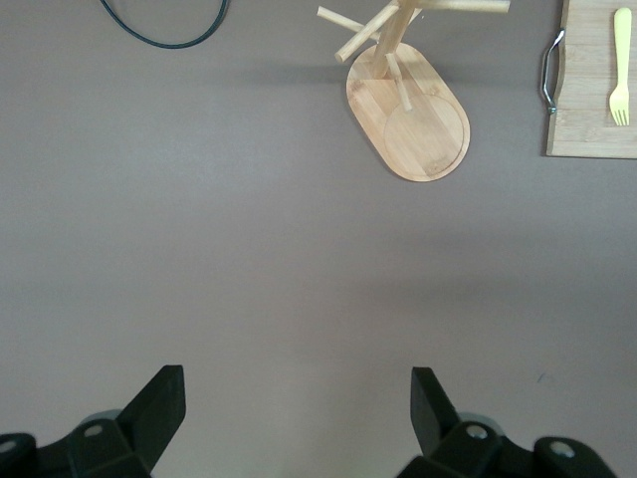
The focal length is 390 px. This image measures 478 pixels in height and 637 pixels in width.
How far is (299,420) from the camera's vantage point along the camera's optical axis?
656 mm

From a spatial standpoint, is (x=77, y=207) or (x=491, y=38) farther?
(x=77, y=207)

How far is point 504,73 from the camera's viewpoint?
0.571 metres

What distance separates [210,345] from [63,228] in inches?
12.01

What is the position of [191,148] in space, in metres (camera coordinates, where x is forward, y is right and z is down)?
(0.600, -0.203, -0.147)

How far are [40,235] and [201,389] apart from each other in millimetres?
367

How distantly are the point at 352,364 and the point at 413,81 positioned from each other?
455 mm

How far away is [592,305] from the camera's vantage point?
0.615m

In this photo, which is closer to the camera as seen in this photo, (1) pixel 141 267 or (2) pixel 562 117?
(2) pixel 562 117

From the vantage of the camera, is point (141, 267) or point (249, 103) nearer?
point (249, 103)

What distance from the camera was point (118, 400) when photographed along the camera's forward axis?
0.661 m

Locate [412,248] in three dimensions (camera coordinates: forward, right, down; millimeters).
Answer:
(611, 144, 8)

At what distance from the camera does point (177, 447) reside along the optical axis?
26.35 inches

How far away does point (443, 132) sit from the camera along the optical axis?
22.72 inches

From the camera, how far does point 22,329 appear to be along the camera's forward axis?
2.123 feet

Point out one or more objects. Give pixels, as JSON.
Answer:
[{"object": "mug tree", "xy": [408, 110]}]

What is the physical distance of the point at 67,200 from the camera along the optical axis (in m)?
0.615

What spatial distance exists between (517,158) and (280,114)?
0.369 meters
